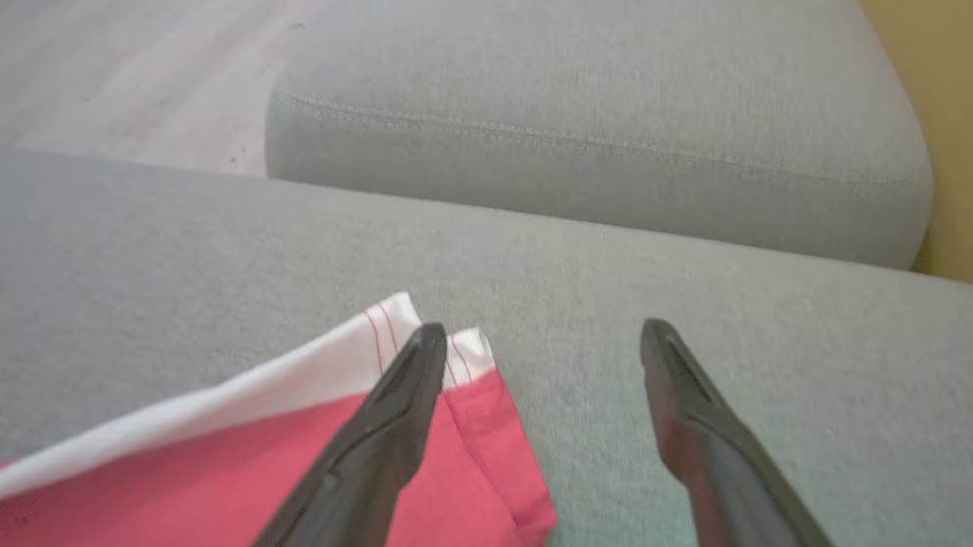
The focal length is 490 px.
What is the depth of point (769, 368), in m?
0.196
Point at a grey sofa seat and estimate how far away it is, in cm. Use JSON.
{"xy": [602, 62], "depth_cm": 37.1}
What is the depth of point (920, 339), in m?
0.215
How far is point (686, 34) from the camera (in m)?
0.390
